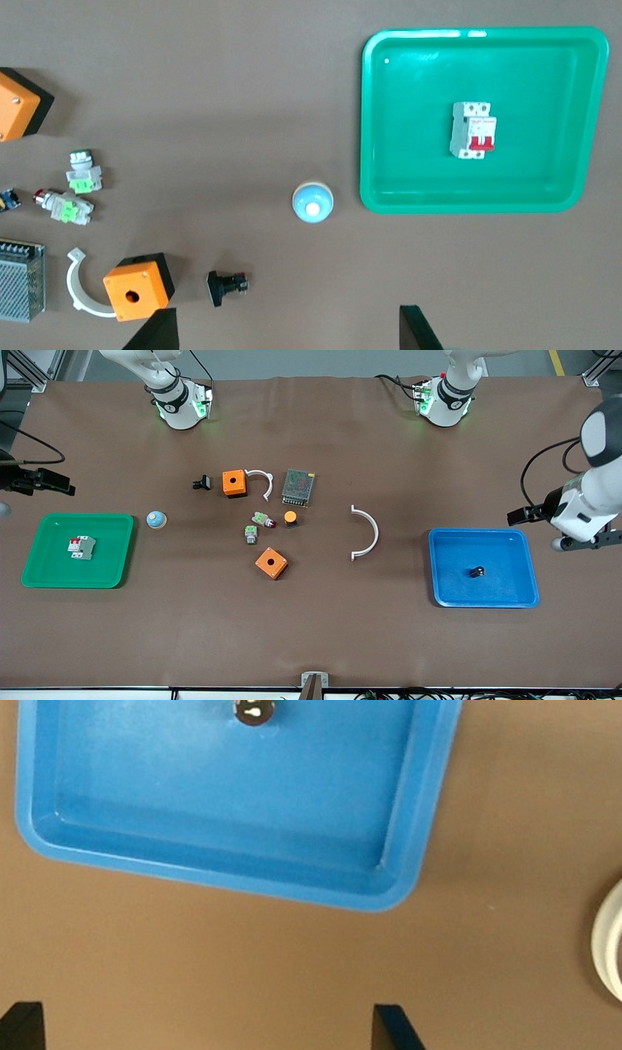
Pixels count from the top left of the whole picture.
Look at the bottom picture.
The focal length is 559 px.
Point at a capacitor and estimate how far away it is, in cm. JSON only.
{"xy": [256, 702], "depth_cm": 40.2}
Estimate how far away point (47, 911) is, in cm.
51.0
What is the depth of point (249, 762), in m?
0.461
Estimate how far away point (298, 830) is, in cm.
47.4
